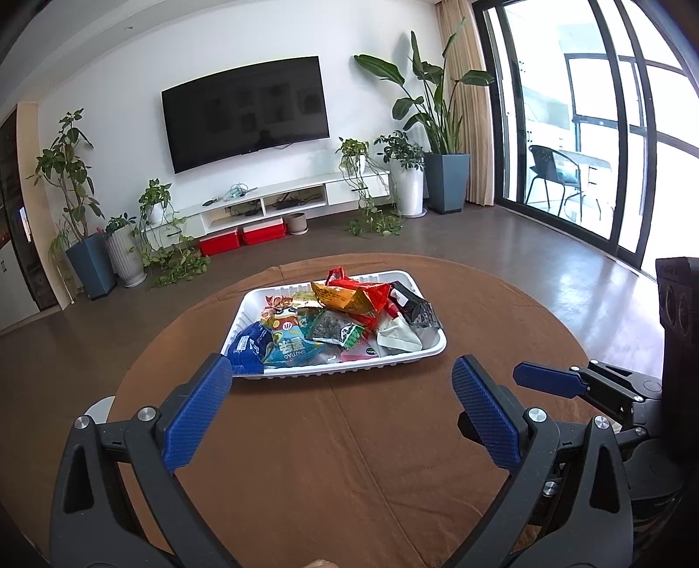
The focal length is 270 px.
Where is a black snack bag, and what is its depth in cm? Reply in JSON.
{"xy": [418, 312], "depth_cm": 37.5}
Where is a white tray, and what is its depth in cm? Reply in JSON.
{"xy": [433, 338], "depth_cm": 34.8}
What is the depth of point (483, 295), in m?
0.434
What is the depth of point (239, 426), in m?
0.295
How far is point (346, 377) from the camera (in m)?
0.358
